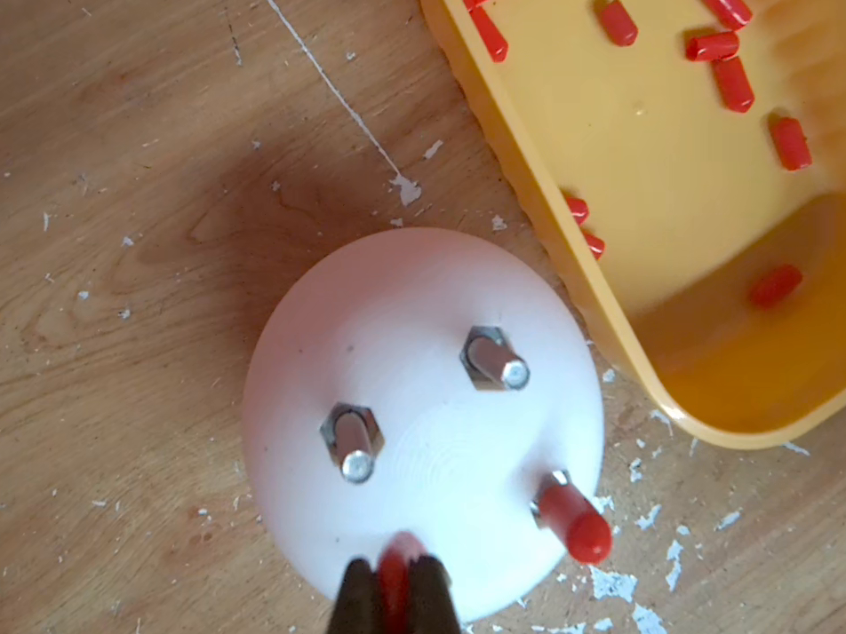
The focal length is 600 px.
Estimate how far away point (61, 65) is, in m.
0.245
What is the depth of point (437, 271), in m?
0.176
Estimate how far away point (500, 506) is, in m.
0.157
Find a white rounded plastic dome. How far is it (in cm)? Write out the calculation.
Position in the image: (366, 332)
Edge pixels: (245, 389), (602, 450)
Size in pixels = √((602 - 245)² + (450 - 389)²) = 362 px
Physical size ≈ 10.6 cm
Depth = focal length · physical size / size in pixels = 600 · 10.6 / 362 = 17.6 cm
